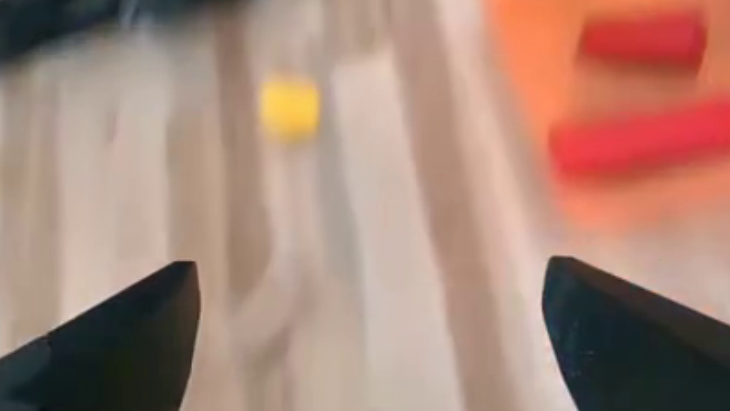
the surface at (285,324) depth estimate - 35.8 centimeters
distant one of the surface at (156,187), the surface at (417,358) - The surface at (156,187)
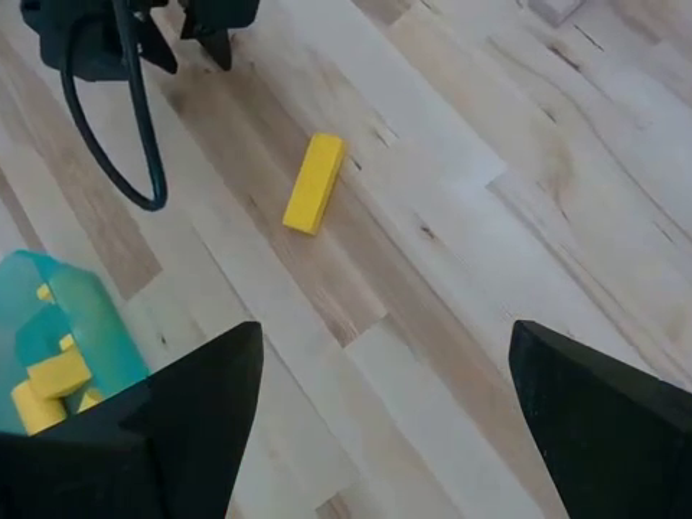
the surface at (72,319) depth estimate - 35.2 centimeters
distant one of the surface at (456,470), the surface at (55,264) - The surface at (55,264)
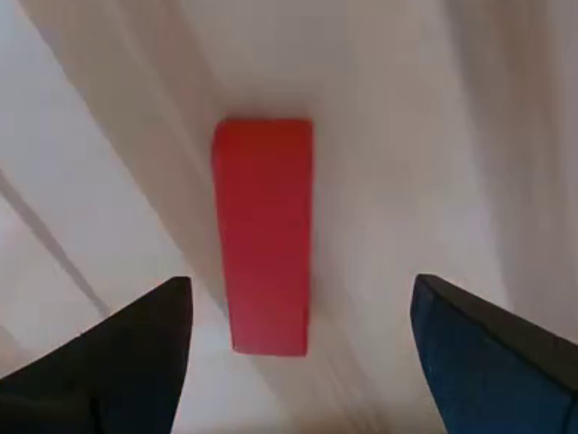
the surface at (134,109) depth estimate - 12.6 centimeters
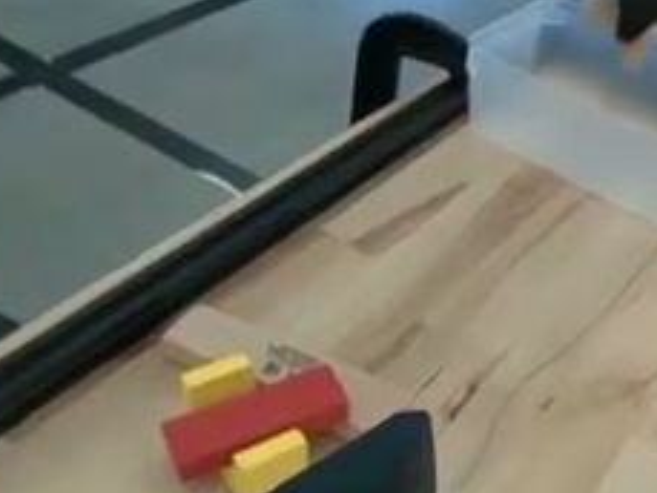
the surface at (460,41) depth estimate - 66.3 centimeters
